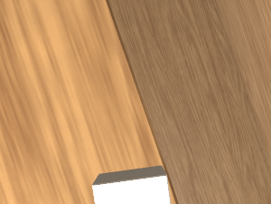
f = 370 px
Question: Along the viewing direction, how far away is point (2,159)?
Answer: It's roughly 11.1 in from the lens.

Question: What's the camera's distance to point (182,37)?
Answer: 38.9 in from the camera.

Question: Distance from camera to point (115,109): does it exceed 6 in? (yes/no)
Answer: Yes

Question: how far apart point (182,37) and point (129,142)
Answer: My estimate is 29.3 in.

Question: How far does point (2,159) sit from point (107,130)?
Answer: That's roughly 3.3 in.

